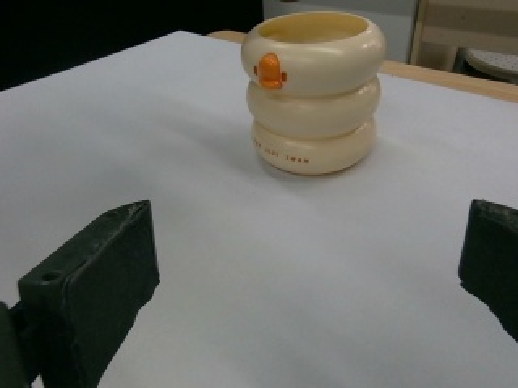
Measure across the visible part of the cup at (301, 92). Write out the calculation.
Physical size ≈ 9.9 cm
Endpoints: (246, 92), (381, 92)
Size in the image = 381 - 246 = 135 px
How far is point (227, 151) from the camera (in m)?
0.314
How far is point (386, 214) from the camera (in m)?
0.241
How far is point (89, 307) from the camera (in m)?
0.065
